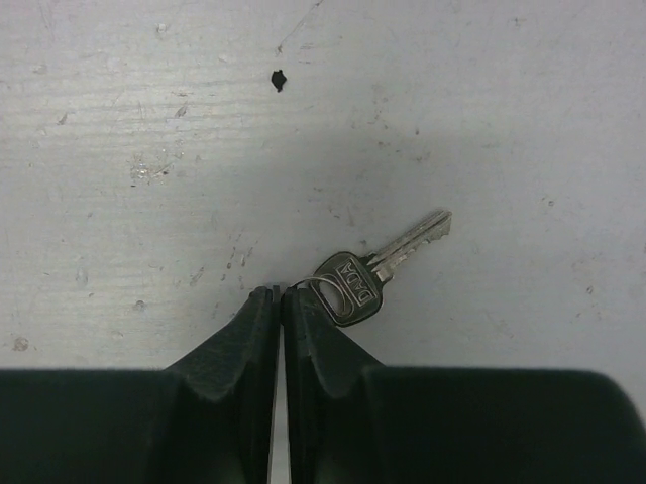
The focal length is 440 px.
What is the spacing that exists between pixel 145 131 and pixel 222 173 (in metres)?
0.027

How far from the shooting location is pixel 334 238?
151mm

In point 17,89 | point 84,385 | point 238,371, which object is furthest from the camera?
point 17,89

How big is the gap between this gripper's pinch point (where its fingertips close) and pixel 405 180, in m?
0.057

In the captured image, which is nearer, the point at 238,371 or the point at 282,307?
the point at 238,371

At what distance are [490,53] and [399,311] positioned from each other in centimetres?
9.1

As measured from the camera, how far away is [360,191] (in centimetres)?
14.9

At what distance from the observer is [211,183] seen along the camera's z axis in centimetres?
14.1

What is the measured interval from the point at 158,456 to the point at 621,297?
18.5 centimetres

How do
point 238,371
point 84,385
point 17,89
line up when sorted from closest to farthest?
point 84,385 → point 238,371 → point 17,89

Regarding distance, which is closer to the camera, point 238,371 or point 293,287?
point 238,371

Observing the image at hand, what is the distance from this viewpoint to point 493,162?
15.3 centimetres

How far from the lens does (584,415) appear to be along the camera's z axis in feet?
0.113

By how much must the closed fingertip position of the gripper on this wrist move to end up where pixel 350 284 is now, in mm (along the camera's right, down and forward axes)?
(24, -3, 4)

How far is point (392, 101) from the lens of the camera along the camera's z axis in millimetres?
144

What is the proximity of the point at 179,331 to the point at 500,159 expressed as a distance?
12.5 cm

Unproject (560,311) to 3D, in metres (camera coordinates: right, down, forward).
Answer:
(0.088, 0.026, 0.168)

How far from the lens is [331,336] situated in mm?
99

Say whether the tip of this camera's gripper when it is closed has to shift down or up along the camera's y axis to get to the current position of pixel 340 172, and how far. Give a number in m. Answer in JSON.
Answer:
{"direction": "up", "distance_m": 0.041}

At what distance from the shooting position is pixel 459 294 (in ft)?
0.529

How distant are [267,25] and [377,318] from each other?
0.341ft

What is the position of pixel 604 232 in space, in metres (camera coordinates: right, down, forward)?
(0.101, -0.003, 0.165)

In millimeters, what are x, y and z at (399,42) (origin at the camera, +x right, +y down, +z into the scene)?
(24, -64, 141)

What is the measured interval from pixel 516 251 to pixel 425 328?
0.042 meters

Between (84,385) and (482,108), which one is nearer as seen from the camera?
(84,385)

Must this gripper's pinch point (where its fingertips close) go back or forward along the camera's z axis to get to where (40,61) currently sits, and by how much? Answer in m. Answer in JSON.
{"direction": "back", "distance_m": 0.022}

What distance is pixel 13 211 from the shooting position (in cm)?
13.3
